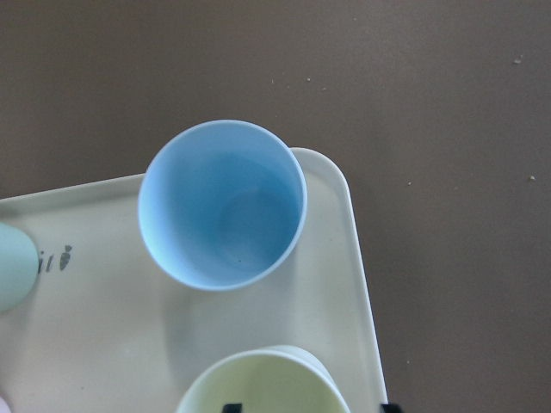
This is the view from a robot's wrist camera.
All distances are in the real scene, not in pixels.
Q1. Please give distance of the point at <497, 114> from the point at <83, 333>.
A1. 30.0 cm

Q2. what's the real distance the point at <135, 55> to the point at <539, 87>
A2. 27.6 cm

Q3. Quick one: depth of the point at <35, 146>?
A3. 29.2 cm

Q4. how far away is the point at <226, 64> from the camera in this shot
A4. 28.3 cm

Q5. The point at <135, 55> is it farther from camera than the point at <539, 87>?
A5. yes

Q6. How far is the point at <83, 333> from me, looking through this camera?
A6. 25.9 cm

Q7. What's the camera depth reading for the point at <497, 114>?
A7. 25.1 cm

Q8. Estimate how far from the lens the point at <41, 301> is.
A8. 26.7 cm

